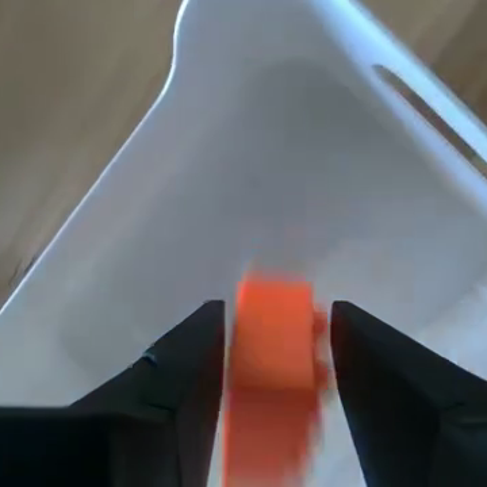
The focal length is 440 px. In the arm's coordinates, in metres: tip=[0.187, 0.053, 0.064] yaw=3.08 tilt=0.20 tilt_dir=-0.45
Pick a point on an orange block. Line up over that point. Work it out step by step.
Orange block: at (275, 325)
Going straight down, the gripper lands at: (284, 324)
Error right in the picture ≈ -0.002 m
Error up in the picture ≈ 0.001 m
Picture right, in the arm's axes = (cos(yaw), sin(yaw)) = (cos(3.08), sin(3.08)) = (-0.998, 0.062)
Picture up, in the arm's axes = (-sin(yaw), cos(yaw)) = (-0.062, -0.998)
Move = error right · picture right + error up · picture up = -0.002 · (-0.998, 0.062) + 0.001 · (-0.062, -0.998) = (0.002, -0.001) m
Goal = tip + move = (0.187, 0.053) + (0.002, -0.001) = (0.189, 0.052) m
Length of the move = √(0.002² + (-0.001)²) = 0.002 m
Lined up to begin with (within 0.02 m)? 0.002 < 0.02, so yes
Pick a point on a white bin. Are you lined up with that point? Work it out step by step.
White bin: at (417, 230)
Going straight down, the gripper lands at: (284, 324)
Error right in the picture ≈ 0.045 m
Error up in the picture ≈ 0.007 m
Picture right, in the arm's axes = (cos(yaw), sin(yaw)) = (cos(3.08), sin(3.08)) = (-0.998, 0.062)
Picture up, in the arm's axes = (-sin(yaw), cos(yaw)) = (-0.062, -0.998)
Move = error right · picture right + error up · picture up = 0.045 · (-0.998, 0.062) + 0.007 · (-0.062, -0.998) = (-0.045, -0.004) m
Goal = tip + move = (0.187, 0.053) + (-0.045, -0.004) = (0.142, 0.049) m
Length of the move = √((-0.045)² + (-0.004)²) = 0.045 m
Lined up (within 0.02 m)? 0.045 ≥ 0.02, so no
